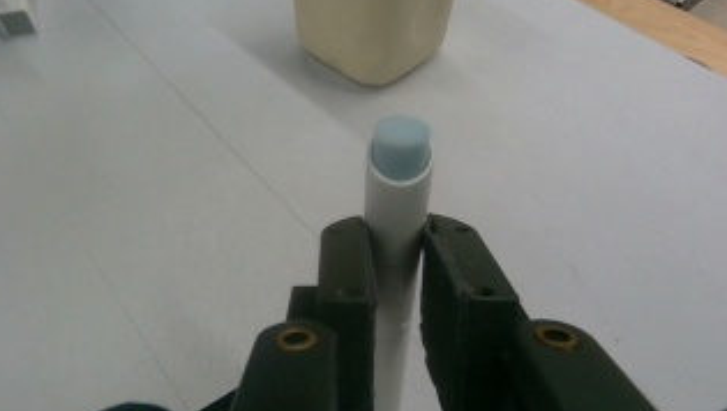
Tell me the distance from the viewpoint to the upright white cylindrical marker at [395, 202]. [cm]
About 9.4 centimeters.

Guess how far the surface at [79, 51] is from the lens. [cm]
I'd say 33.5 centimeters.

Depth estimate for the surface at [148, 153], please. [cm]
Looks like 28.1 centimeters.

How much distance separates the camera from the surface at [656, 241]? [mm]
Roughly 261 millimeters.

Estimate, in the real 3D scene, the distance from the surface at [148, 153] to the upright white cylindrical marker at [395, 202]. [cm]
Best guess: 22.8 centimeters.

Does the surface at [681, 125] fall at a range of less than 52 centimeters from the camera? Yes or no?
yes

